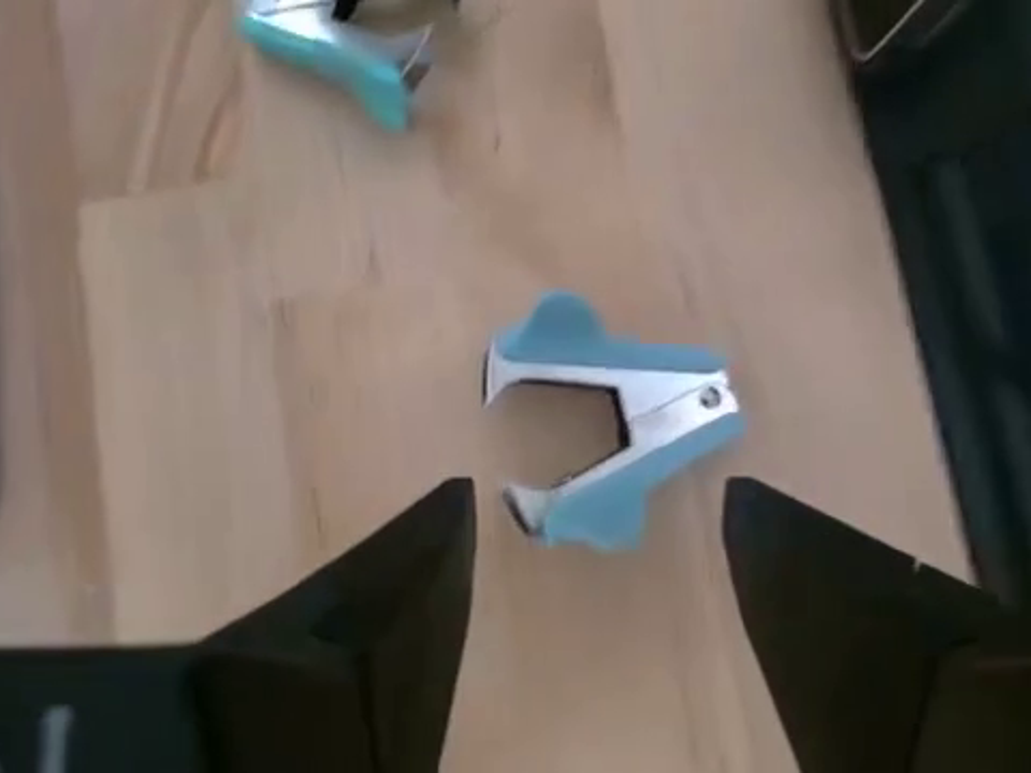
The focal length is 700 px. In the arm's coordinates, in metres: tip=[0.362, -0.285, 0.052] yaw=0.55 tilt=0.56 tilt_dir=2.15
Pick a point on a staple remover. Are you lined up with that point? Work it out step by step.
Staple remover: pixel (615, 426)
Going straight down, the gripper lands at: (594, 520)
Error right in the image ≈ 0.006 m
Error up in the image ≈ 0.022 m
Image right, in the arm's axes = (cos(yaw), sin(yaw)) = (cos(0.55), sin(0.55)) = (0.853, 0.523)
Image up, in the arm's axes = (-sin(yaw), cos(yaw)) = (-0.523, 0.853)
Move = error right * image right + error up * image up = 0.006 * (0.853, 0.523) + 0.022 * (-0.523, 0.853) = (-0.006, 0.022) m
Goal = tip + move = (0.362, -0.285) + (-0.006, 0.022) = (0.356, -0.263) m
Distance to move = sqrt((-0.006)^2 + 0.022^2) = 0.023 m
Lined up (within 0.02 m)? 0.023 >= 0.02, so no
